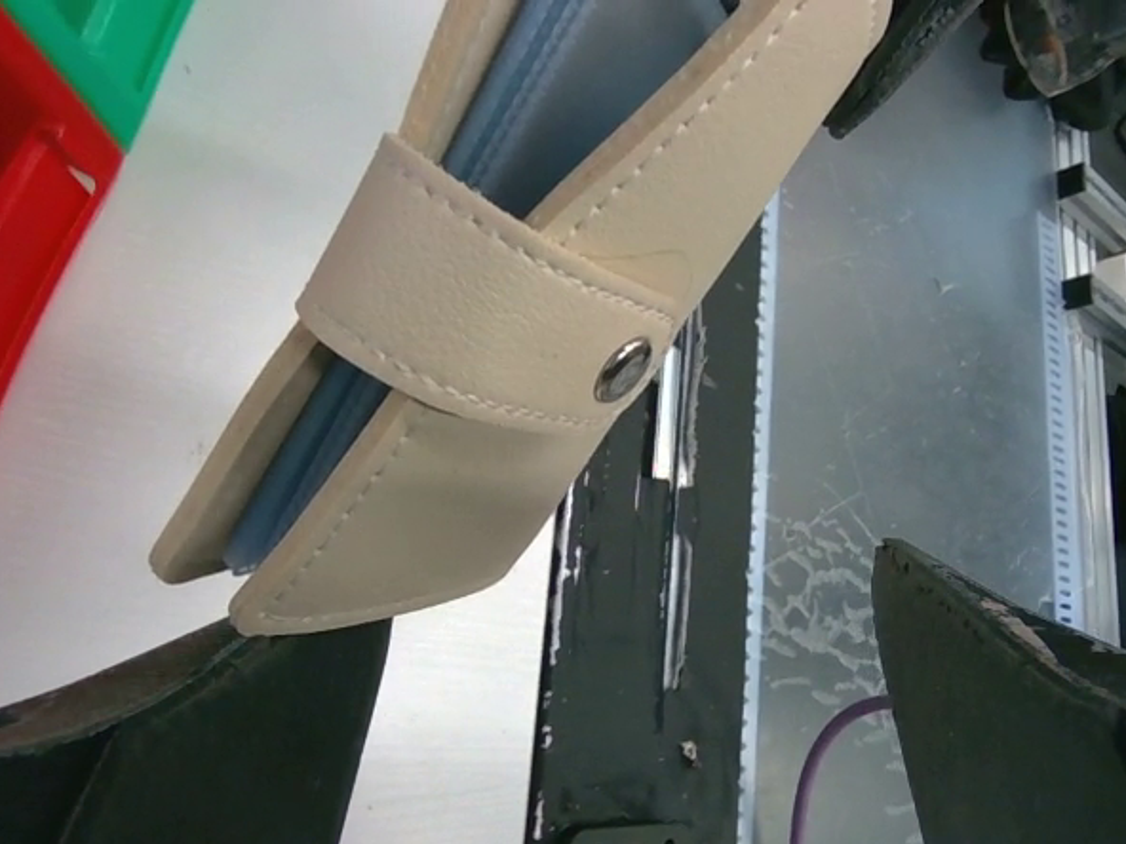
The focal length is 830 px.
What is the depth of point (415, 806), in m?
0.302
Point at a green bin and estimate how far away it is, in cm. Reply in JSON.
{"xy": [103, 38], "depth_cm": 23.0}
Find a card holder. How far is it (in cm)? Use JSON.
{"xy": [512, 314], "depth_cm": 8.4}
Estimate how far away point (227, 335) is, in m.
0.284
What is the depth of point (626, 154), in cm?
8.1
